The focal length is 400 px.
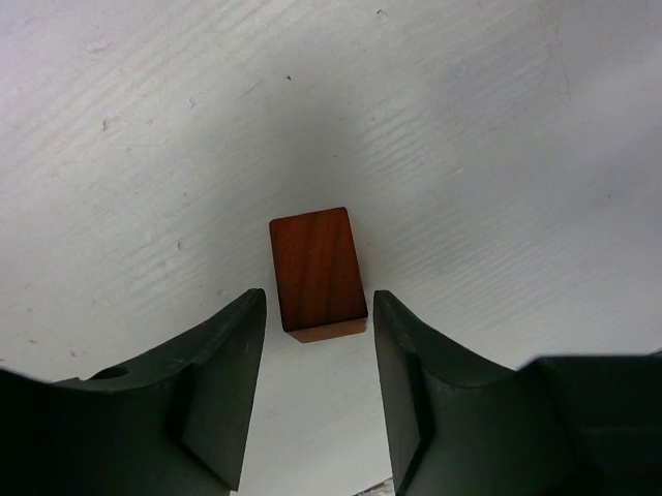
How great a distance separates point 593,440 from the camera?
0.03m

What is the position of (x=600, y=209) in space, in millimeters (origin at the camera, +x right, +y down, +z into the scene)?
(111, -18, 168)

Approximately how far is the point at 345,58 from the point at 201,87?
0.157 feet

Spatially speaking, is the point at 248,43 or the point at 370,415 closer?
the point at 248,43

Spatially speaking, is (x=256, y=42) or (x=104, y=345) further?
(x=104, y=345)

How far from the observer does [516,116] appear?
0.479 ft

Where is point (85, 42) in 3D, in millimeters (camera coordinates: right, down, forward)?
(-77, -64, 121)

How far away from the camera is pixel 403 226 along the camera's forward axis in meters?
0.16

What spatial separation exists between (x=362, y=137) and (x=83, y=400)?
0.12 meters

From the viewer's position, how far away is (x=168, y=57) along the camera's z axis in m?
0.12

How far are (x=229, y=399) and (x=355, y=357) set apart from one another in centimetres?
9.1

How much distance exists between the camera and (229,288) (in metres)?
0.16

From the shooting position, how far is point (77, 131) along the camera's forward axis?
132 millimetres

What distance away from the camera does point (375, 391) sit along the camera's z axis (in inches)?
7.57

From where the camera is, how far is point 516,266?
0.17 meters

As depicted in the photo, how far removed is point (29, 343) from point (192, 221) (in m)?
0.09

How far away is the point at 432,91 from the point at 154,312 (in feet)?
0.45

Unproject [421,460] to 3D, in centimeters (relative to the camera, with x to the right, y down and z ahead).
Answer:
(1.6, 4.0, 7.6)

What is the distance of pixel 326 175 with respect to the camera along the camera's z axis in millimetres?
146

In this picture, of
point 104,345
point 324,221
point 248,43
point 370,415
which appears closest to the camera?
point 248,43

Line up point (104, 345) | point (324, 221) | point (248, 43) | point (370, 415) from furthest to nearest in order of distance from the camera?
point (370, 415) → point (104, 345) → point (324, 221) → point (248, 43)

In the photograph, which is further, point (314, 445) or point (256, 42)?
point (314, 445)

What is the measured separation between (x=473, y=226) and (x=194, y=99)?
112mm
